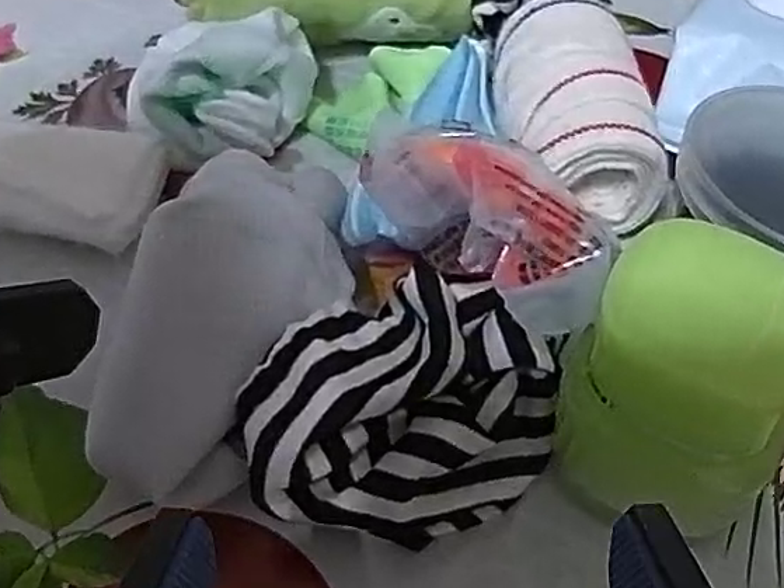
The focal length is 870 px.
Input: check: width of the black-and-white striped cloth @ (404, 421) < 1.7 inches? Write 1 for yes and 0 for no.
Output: 0
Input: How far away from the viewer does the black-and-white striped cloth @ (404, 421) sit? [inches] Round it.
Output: 7
